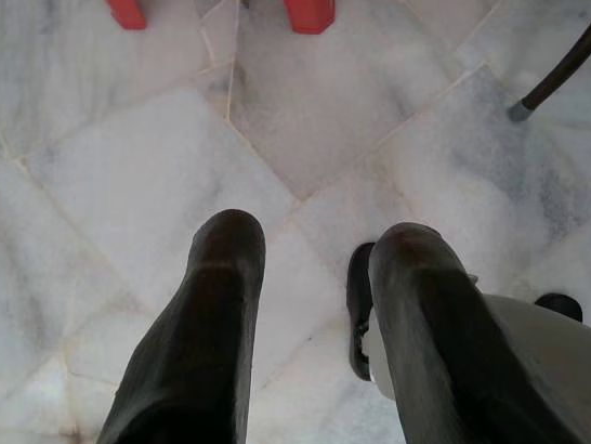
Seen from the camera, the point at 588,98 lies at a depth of 62.9 cm.
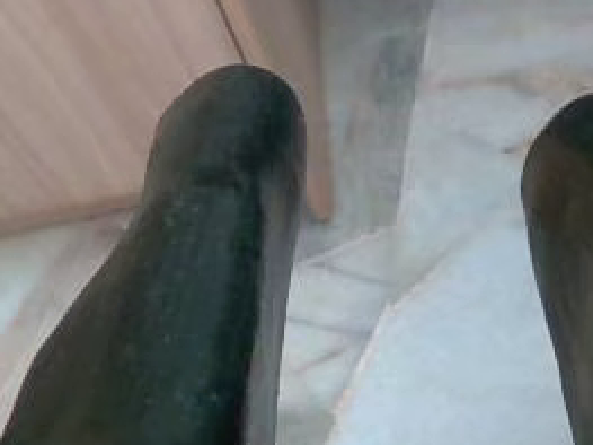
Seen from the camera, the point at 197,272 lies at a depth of 6.7 cm.
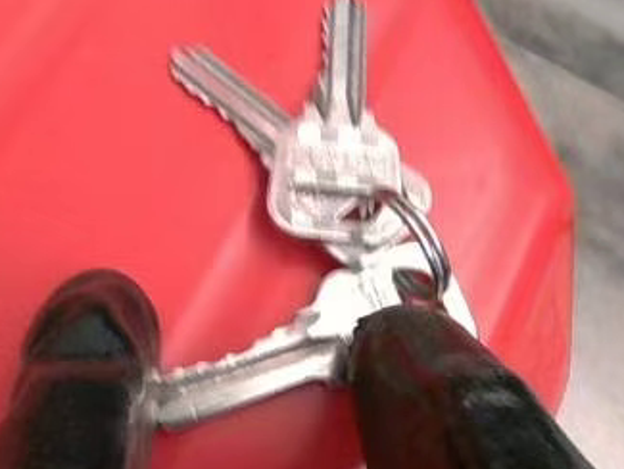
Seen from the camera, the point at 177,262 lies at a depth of 11.1 cm.
